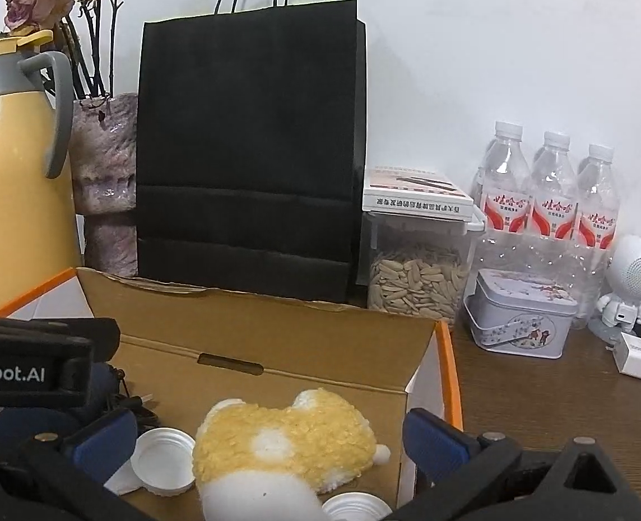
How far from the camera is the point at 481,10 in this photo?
16.30 inches

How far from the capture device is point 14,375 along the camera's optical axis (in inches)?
3.74

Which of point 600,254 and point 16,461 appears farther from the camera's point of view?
point 600,254

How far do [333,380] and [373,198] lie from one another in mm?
155

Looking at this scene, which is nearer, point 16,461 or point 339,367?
point 16,461

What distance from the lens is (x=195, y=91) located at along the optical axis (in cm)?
41.2

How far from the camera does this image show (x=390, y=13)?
0.440m

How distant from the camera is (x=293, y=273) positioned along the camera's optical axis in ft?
1.444

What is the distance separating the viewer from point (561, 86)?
0.421 meters

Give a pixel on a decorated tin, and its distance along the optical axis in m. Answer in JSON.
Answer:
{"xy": [522, 313], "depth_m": 0.380}

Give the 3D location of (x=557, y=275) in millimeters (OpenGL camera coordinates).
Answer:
(284, -10, -444)

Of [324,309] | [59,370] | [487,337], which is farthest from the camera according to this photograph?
[487,337]

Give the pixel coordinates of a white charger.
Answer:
(639, 357)

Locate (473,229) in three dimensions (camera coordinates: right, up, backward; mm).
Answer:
(146, 32, -379)

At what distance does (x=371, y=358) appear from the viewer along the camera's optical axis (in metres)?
0.313

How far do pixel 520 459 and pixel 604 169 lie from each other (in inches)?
18.68

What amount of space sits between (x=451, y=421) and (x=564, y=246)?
1.136 feet

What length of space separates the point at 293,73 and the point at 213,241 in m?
0.203

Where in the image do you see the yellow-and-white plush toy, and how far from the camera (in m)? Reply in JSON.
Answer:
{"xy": [288, 445], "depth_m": 0.187}

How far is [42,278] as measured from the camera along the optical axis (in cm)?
35.5
